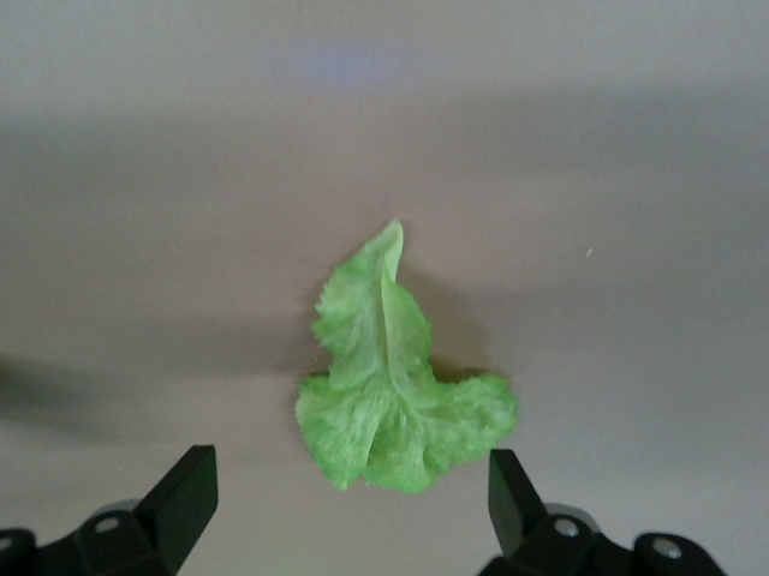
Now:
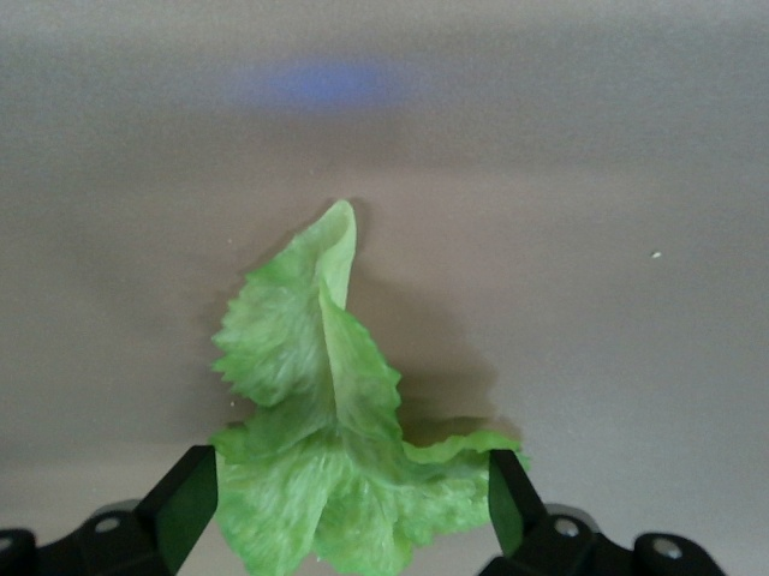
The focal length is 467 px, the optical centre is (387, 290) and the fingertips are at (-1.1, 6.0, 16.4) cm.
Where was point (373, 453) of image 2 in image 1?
[411, 386]
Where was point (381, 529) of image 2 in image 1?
[415, 450]
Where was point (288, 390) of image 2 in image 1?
[357, 343]
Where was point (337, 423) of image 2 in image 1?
[388, 367]
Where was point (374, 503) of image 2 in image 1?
[410, 430]
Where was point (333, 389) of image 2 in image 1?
[386, 342]
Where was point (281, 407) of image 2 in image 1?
[352, 355]
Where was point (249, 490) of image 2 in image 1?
[328, 414]
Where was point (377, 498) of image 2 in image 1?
[412, 427]
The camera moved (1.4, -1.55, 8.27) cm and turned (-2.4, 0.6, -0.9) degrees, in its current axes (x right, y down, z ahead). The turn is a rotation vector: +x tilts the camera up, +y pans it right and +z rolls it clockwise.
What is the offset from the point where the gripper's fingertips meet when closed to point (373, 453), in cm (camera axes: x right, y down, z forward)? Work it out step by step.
Same point in image 1: (411, 386)
Lens distortion: small
Corrected for the turn = (411, 386) rotated by (2.4, -0.6, 0.9) degrees = (405, 366)
Parallax in y = 366 - 453 = -87 px
Pixels from centre = 366 - 290 = 76 px
Depth = (focal length * move down - pixels from centre * move ahead) / parallax = (467 * (-1.55) - 76 * 8.27) / (-87) = (-723.85 - 628.52) / (-87) = -1352.37 / (-87) = 15.5 cm
Right of the camera = (x - centre x) * depth / focal length = (373 - 387) * 15.5 / 467 = -0.5 cm
Down from the camera = (y - centre y) * depth / focal length = (453 - 290) * 15.5 / 467 = 5.4 cm
Offset = (right, down, depth) - fingertips = (-0.5, 5.4, 15.5) - (-1.1, 6.0, 16.4) = (0.6, -0.6, -0.9) cm
Between the fingers? yes
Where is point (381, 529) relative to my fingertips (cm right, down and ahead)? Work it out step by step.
Same point in image 1: (415, 450)
Lens distortion: small
Corrected for the turn = (415, 450) rotated by (2.4, -0.6, 0.9) degrees = (407, 429)
Parallax in y = 429 - 529 = -100 px
Pixels from centre = 429 - 290 = 139 px
Depth = (focal length * move down - pixels from centre * move ahead) / parallax = (467 * (-1.55) - 139 * 8.27) / (-100) = (-723.85 - 1149.53) / (-100) = -1873.38 / (-100) = 18.7 cm
Right of the camera = (x - centre x) * depth / focal length = (381 - 387) * 18.7 / 467 = -0.2 cm
Down from the camera = (y - centre y) * depth / focal length = (529 - 290) * 18.7 / 467 = 9.6 cm
Offset = (right, down, depth) - fingertips = (-0.2, 9.6, 18.7) - (-1.1, 6.0, 16.4) = (0.9, 3.6, 2.3) cm
Between the fingers? no
